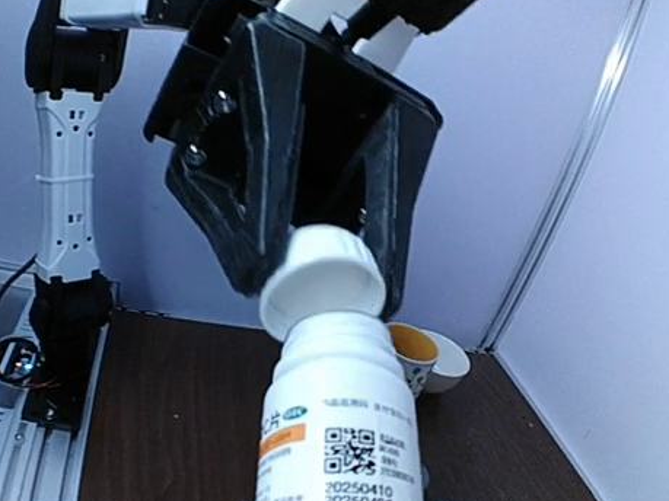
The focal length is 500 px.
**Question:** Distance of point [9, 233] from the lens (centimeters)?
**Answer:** 64.9 cm

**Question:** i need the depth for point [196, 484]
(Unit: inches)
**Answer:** 18.6 in

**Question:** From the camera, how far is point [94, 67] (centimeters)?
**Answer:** 41.8 cm

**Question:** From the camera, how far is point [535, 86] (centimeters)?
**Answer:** 75.4 cm

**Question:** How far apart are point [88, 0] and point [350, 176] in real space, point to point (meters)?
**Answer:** 0.328 m

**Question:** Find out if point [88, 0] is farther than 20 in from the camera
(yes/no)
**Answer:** No

